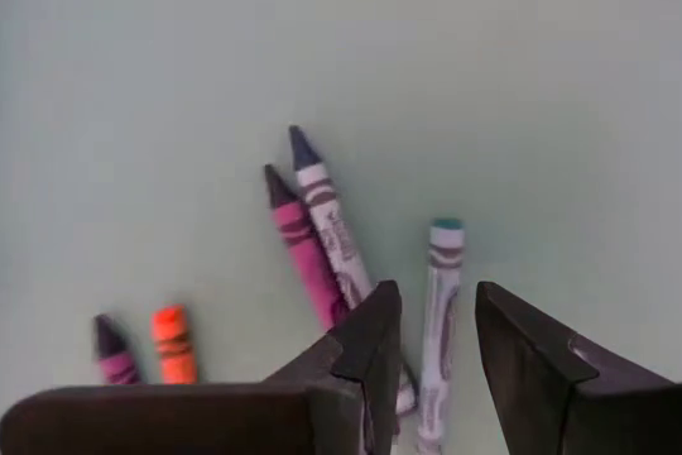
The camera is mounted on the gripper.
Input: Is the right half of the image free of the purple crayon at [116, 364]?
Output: Yes
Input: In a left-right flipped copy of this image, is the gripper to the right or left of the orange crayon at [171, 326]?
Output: Left
